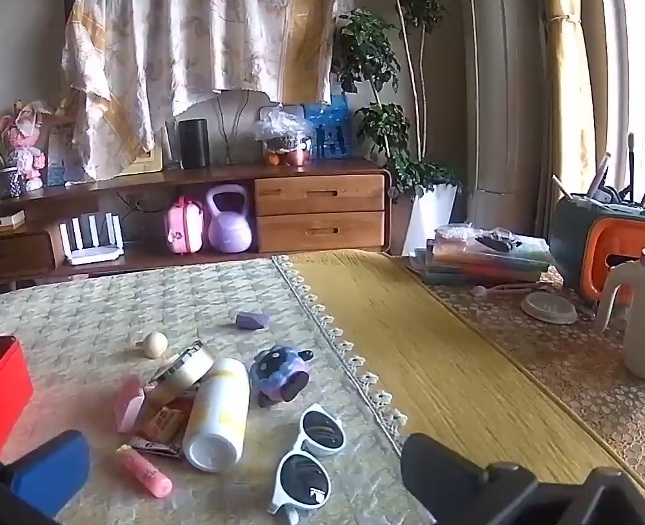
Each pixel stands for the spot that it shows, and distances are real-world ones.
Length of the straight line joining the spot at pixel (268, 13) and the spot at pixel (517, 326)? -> 1.70 m
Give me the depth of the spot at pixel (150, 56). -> 1.77 m
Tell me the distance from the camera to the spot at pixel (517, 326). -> 0.58 m
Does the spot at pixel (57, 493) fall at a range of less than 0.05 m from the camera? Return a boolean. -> false
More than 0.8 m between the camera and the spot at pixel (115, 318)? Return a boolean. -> false
